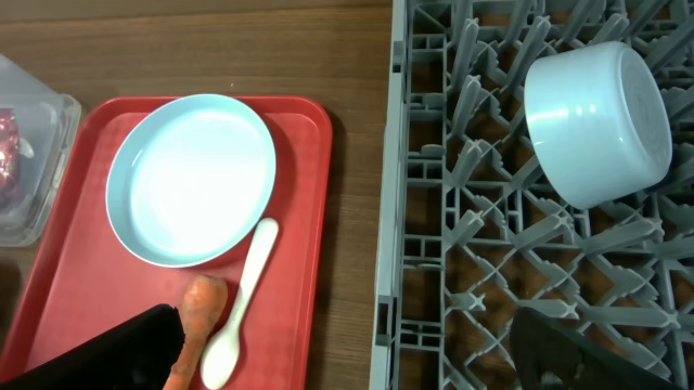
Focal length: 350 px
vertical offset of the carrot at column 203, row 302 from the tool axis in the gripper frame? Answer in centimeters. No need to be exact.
In the tool frame, the vertical correction needed to align with the carrot at column 203, row 302 is 13 cm down.
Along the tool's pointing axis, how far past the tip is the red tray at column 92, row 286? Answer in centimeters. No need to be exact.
21 cm.
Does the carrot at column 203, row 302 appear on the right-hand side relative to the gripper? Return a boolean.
false
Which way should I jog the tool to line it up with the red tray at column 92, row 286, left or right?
Left.
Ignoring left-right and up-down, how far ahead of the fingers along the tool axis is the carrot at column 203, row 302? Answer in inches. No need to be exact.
The carrot at column 203, row 302 is 6 in ahead.
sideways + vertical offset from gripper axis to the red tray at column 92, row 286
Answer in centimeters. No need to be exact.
The gripper should go 26 cm to the left and 16 cm down.
